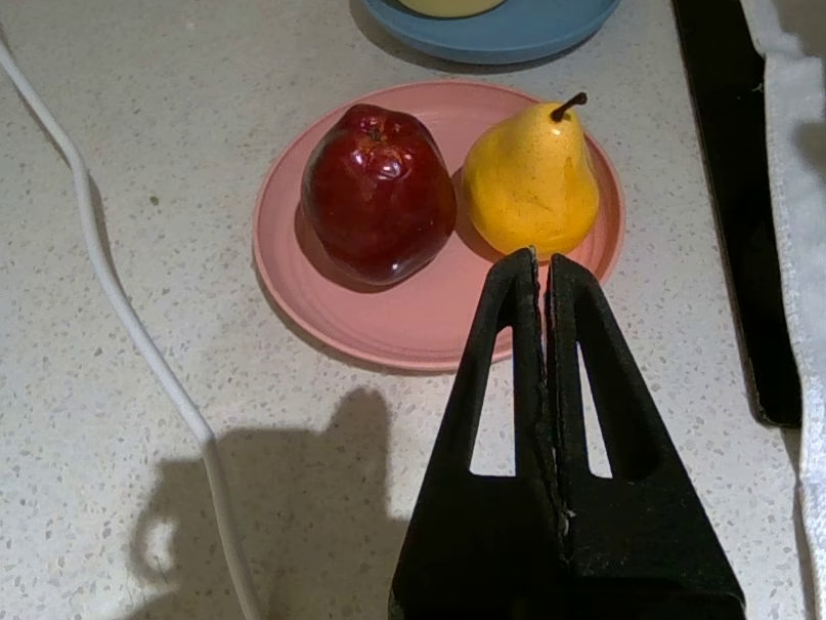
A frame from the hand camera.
* **true width of the apple seen at (x=378, y=186):** 7.0 cm
* **the pink plate seen at (x=400, y=326) depth (from camera):** 35.2 cm
* **depth of the apple seen at (x=378, y=186):** 30.2 cm
